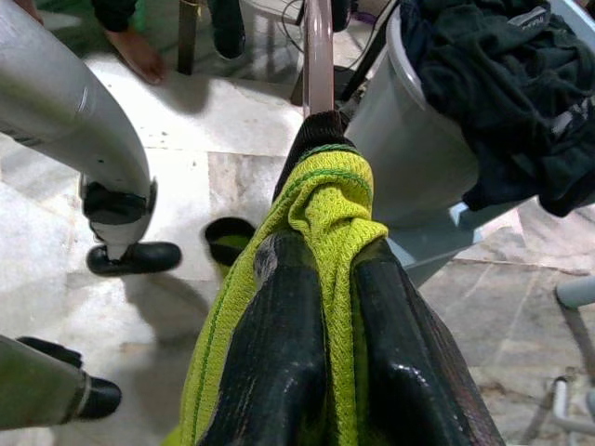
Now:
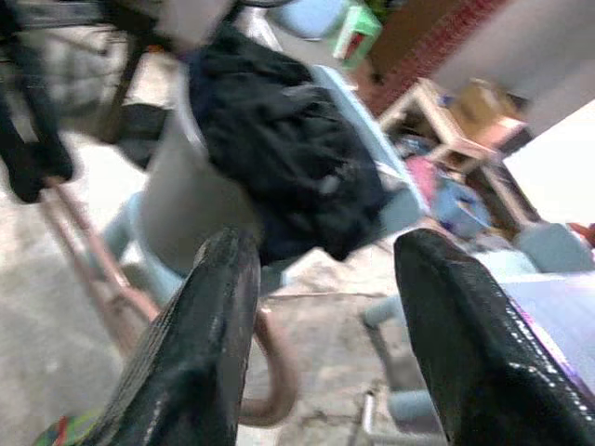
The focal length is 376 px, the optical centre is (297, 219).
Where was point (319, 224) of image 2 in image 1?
[545, 169]
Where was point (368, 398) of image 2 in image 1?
[561, 384]
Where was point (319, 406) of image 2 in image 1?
[498, 378]
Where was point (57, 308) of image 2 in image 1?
hidden
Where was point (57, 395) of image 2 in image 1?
hidden
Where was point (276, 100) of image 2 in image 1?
[505, 31]
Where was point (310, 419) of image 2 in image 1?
[486, 388]
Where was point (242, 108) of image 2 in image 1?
[468, 41]
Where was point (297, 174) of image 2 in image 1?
[531, 108]
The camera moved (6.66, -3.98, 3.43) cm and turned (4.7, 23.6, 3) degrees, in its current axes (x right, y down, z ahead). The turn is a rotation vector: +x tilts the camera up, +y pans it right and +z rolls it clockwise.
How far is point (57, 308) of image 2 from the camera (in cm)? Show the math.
Match in image 1: hidden, so can't triangulate
Estimated depth ≈ 82.4 cm
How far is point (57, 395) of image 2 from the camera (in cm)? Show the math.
Match in image 1: hidden, so can't triangulate
Estimated depth ≈ 74.5 cm
